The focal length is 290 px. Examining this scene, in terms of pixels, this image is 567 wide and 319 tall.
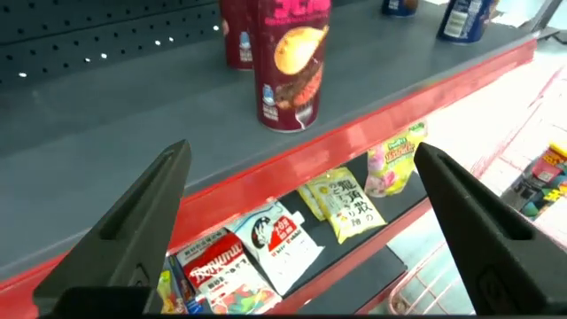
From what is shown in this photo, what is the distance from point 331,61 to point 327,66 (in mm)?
19

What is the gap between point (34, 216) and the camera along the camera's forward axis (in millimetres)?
237

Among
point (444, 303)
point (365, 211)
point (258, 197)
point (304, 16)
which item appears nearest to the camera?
point (304, 16)

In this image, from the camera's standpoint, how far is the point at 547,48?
2729 mm

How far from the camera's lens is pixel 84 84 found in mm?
386

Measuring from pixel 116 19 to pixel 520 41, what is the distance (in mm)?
621

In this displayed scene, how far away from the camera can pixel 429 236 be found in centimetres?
113.8

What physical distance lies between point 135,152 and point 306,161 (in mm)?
173

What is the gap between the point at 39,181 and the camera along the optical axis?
26.5cm

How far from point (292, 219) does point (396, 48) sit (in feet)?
1.351

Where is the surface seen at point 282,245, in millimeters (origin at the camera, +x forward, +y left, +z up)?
(635, 5, -172)

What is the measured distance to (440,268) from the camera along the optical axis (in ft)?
3.563

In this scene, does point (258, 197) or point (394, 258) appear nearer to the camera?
point (258, 197)

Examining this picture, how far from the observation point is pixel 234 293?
1.890 feet

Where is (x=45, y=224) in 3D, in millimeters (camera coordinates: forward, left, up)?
(231, 191, -45)

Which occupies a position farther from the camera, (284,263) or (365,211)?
(365,211)

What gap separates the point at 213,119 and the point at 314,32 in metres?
0.146

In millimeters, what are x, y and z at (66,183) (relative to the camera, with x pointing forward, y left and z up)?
(262, 198, -15)

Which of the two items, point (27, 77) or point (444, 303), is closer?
point (27, 77)

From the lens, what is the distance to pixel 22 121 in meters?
0.331

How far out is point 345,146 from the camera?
0.321 metres

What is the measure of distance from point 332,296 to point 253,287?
1.587 ft

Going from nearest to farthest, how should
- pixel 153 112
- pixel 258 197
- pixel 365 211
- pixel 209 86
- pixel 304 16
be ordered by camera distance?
1. pixel 304 16
2. pixel 258 197
3. pixel 153 112
4. pixel 209 86
5. pixel 365 211
